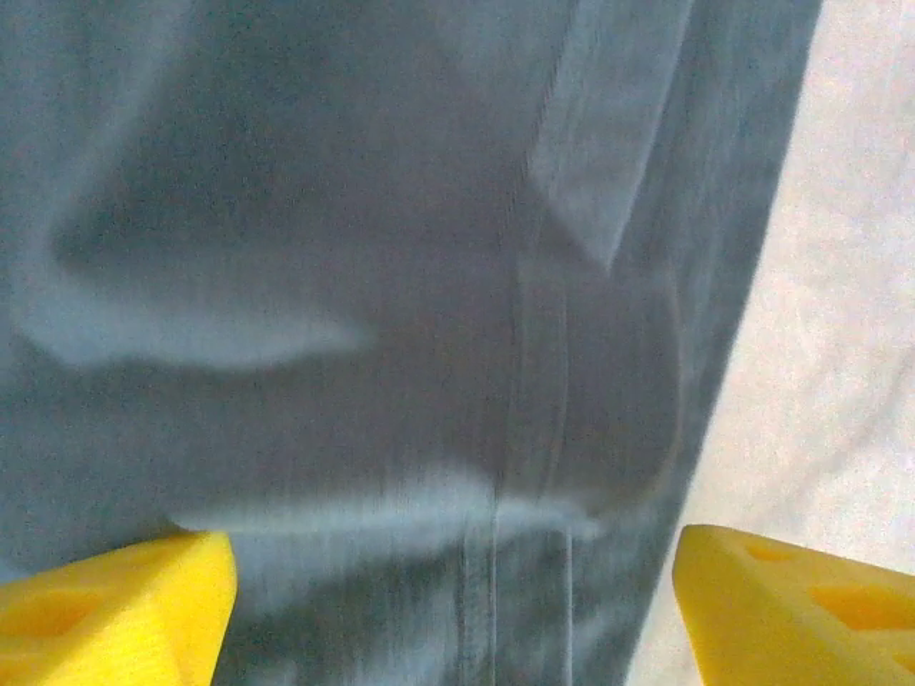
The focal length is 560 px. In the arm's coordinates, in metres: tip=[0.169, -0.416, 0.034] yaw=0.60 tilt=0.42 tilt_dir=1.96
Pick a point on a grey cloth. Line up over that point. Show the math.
Grey cloth: at (376, 282)
Where the gripper would land: (448, 532)
Offset right in the picture ≈ -0.012 m
Offset up in the picture ≈ 0.046 m
Picture right, in the arm's axes = (cos(yaw), sin(yaw)) = (cos(0.60), sin(0.60)) = (0.825, 0.565)
Picture up, in the arm's axes = (-sin(yaw), cos(yaw)) = (-0.565, 0.825)
Move = offset right * picture right + offset up * picture up = -0.012 * (0.825, 0.565) + 0.046 * (-0.565, 0.825) = (-0.036, 0.031) m
Goal = tip + move = (0.169, -0.416) + (-0.036, 0.031) = (0.133, -0.385) m
Distance to move = sqrt((-0.036)^2 + 0.031^2) = 0.048 m
Already lined up (within 0.02 m)? 0.048 >= 0.02, so no
